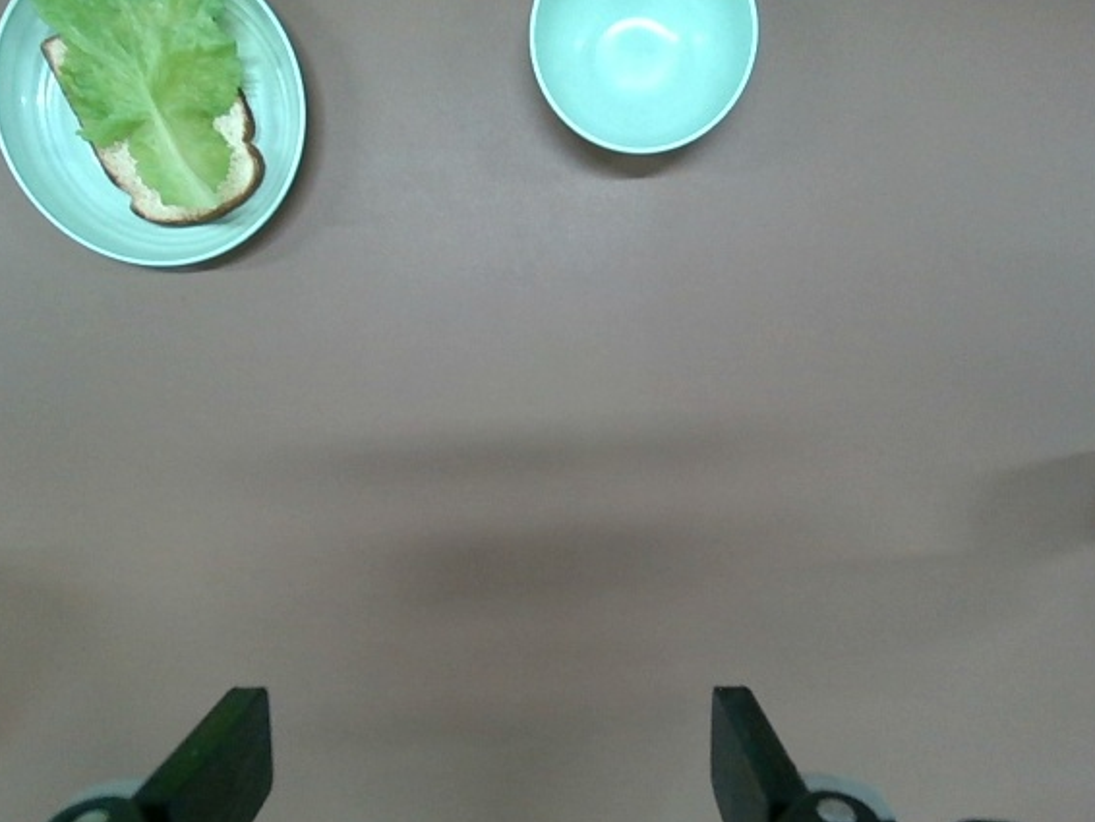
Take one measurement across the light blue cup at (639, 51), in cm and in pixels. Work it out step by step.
Real span ≈ 13.5 cm
Edges: (531, 51), (755, 51)
Span in pixels = 755 - 531 = 224 px
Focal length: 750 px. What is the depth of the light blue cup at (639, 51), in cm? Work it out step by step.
Depth = focal length * real span / span in pixels = 750 * 13.5 / 224 = 45.2 cm
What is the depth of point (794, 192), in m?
0.508
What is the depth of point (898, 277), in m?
0.518
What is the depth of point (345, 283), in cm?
51.8
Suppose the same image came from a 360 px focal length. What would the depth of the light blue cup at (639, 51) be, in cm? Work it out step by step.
Depth = focal length * real span / span in pixels = 360 * 13.5 / 224 = 21.7 cm
